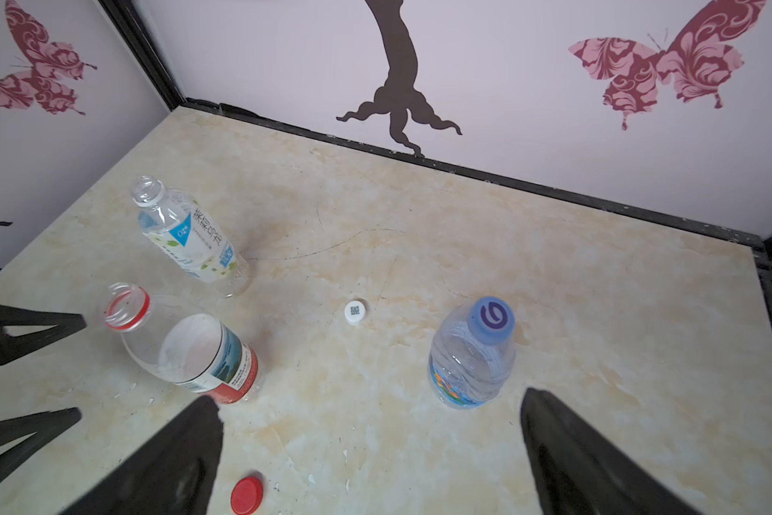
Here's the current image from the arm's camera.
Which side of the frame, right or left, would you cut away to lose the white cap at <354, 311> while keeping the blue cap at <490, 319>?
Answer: left
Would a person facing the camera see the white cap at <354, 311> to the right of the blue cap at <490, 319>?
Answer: yes
